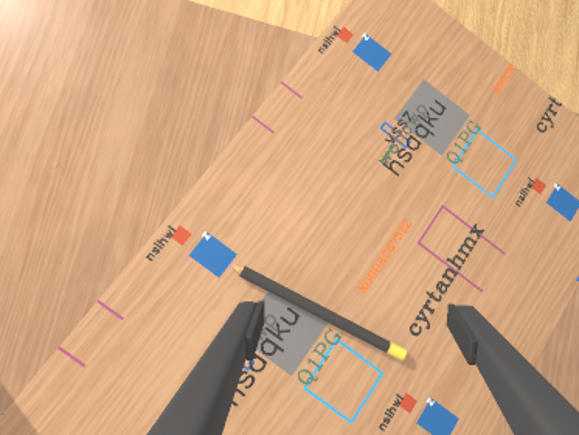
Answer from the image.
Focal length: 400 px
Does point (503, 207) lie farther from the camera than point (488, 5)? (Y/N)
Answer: N
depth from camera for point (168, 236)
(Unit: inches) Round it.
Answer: 10
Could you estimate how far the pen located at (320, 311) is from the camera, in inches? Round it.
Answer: 10
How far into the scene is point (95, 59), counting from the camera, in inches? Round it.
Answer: 11
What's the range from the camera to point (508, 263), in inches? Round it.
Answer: 11
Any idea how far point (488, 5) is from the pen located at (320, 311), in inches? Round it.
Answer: 47
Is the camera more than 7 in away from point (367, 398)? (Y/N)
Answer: Y
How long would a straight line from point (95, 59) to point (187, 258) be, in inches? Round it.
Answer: 6
